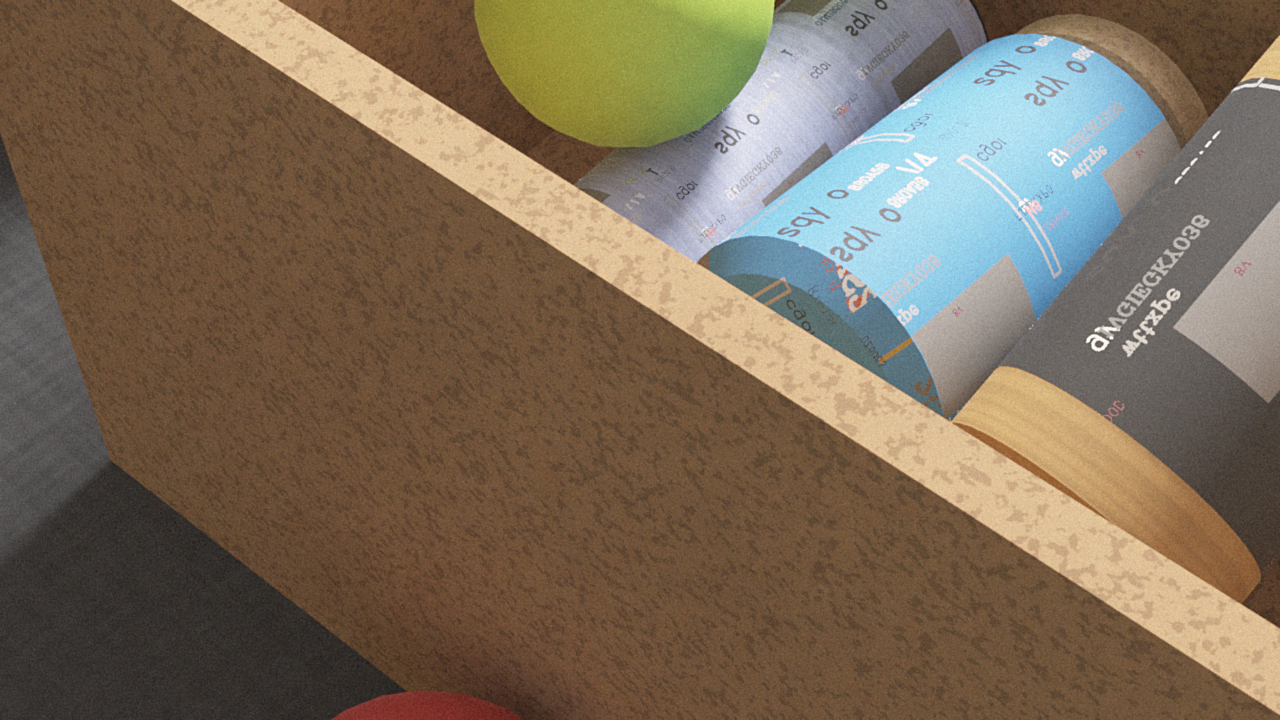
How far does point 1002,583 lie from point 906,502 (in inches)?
0.78

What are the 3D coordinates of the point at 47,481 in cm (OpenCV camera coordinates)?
(-16.3, 3.3, 63.7)

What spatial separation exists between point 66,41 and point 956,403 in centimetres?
20.0

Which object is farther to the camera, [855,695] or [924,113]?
[924,113]

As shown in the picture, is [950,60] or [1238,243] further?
[950,60]

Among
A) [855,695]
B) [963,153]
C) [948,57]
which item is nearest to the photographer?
[855,695]

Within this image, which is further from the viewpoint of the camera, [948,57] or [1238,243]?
[948,57]

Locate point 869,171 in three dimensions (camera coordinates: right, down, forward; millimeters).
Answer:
(50, -41, 506)

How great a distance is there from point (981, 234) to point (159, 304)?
0.626 ft

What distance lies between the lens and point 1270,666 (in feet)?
1.117

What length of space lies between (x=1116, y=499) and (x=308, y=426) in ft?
0.617

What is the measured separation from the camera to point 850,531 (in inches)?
15.23

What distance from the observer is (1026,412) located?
1.463 ft

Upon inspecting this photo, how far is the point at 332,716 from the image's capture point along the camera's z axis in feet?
1.933

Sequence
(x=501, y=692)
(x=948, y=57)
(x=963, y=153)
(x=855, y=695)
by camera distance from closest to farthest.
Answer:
(x=855, y=695) < (x=963, y=153) < (x=501, y=692) < (x=948, y=57)

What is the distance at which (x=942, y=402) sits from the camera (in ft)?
1.579

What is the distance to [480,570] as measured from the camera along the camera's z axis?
1.668ft

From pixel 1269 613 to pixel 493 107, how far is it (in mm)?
261

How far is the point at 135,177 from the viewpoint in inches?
19.71

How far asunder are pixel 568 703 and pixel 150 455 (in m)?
0.156

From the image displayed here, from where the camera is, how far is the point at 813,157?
578 millimetres

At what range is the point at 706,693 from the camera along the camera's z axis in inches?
18.42

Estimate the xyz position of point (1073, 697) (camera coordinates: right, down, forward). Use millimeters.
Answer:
(70, 54, 372)
